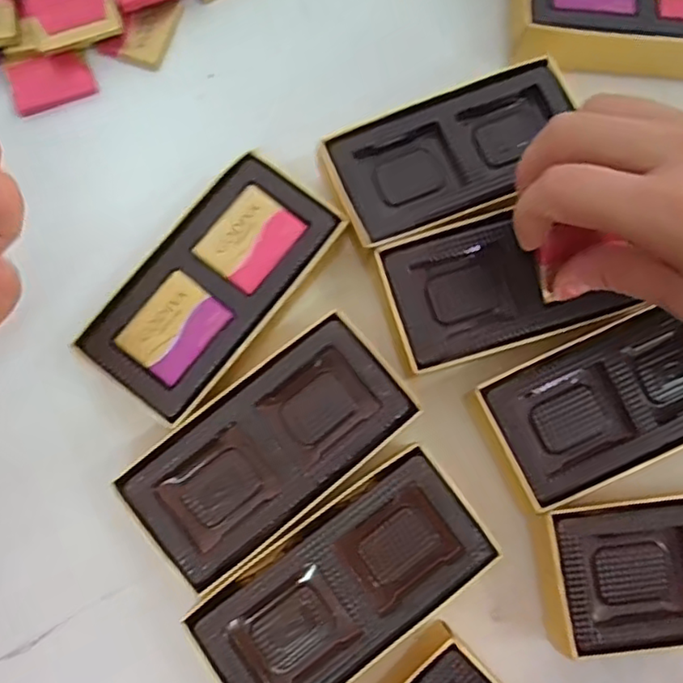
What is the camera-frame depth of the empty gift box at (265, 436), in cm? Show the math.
Opposite edges: (154, 539), (379, 359)
Actual size across the line of sight ≈ 12.2 cm
Size in the image = √((379 − 154)² + (539 − 359)²) = 288 px
Focal length ≈ 630 px
Distance from the camera = focal length × actual size ÷ size in the image = 630 × 12.2 ÷ 288 = 26.7 cm
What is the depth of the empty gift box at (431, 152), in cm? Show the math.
Opposite edges: (336, 197), (575, 106)
Actual size across the line of sight ≈ 11.7 cm
Size in the image = √((575 − 336)² + (197 − 106)²) = 256 px
Distance from the camera = focal length × actual size ÷ size in the image = 630 × 11.7 ÷ 256 = 28.8 cm
